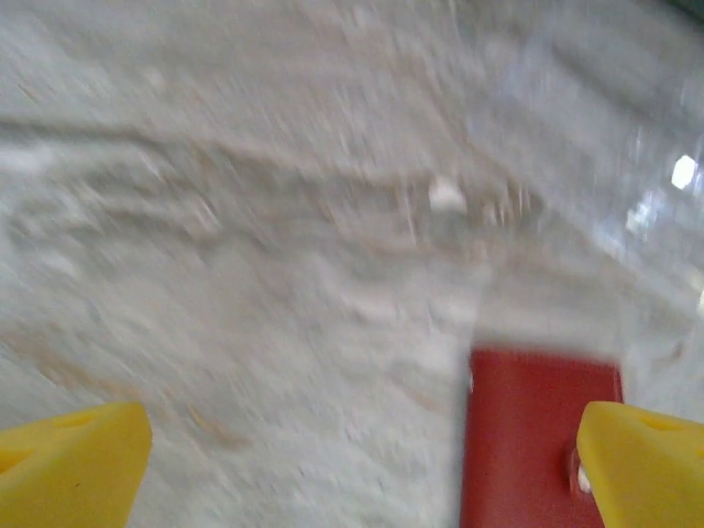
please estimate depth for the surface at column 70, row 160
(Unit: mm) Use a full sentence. The range from the camera to the surface at column 70, row 160 is 225 mm.
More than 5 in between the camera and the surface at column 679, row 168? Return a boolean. True
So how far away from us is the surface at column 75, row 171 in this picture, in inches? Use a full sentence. The surface at column 75, row 171 has a depth from the camera of 8.8 in.
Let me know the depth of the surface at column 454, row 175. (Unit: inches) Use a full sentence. In camera coordinates, the surface at column 454, row 175 has a depth of 9.8 in.
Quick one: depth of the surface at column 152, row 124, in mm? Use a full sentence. Looking through the camera, the surface at column 152, row 124 is about 237 mm away.
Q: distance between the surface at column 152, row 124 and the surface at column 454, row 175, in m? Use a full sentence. Taking depth into account, the surface at column 152, row 124 and the surface at column 454, row 175 are 0.172 m apart.
